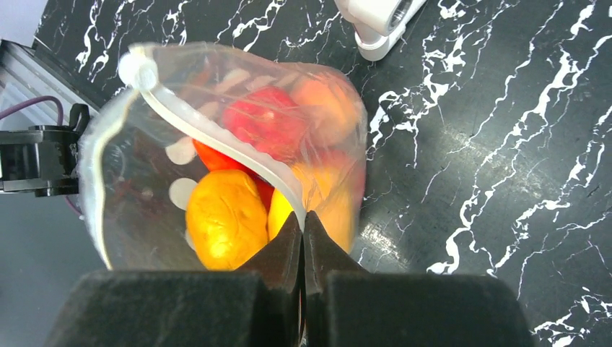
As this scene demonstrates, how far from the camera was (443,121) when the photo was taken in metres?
0.340

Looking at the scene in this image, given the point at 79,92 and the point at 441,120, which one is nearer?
the point at 441,120

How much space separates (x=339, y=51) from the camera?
37.2 cm

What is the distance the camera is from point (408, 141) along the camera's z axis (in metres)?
0.351

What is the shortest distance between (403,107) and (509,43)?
12.1 centimetres

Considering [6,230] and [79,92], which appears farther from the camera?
[6,230]

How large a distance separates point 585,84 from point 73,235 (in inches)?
28.15

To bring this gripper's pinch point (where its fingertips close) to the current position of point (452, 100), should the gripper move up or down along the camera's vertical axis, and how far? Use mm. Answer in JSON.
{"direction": "up", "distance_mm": 101}

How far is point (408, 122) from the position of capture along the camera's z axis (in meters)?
0.350

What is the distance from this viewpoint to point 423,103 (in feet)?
1.132

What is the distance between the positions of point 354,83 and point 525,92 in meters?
0.176

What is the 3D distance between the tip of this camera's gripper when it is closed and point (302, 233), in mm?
35

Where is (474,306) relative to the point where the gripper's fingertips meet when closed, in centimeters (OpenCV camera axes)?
(1.9, -0.6, -11.7)

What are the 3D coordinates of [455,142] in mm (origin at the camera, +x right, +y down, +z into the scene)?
(160, -37, 337)

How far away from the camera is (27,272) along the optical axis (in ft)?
1.809

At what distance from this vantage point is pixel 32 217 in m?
0.543

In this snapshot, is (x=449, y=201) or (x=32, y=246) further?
(x=32, y=246)

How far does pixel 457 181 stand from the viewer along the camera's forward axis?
0.337 m

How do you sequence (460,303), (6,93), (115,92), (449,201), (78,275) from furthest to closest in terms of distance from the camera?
(6,93)
(78,275)
(115,92)
(449,201)
(460,303)

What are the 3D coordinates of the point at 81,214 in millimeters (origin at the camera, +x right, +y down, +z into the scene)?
(-367, 61, 505)

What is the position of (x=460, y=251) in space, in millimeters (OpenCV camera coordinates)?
(167, 81, 338)

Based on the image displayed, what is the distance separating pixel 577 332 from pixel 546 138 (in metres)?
0.194

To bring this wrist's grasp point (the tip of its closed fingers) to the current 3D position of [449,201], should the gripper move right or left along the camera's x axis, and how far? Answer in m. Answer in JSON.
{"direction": "right", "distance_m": 0.158}

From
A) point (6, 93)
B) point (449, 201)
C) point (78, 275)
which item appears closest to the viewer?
point (449, 201)

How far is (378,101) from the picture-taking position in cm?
36.0

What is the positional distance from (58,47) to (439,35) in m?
0.587

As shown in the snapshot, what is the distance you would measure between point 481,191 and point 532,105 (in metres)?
0.099
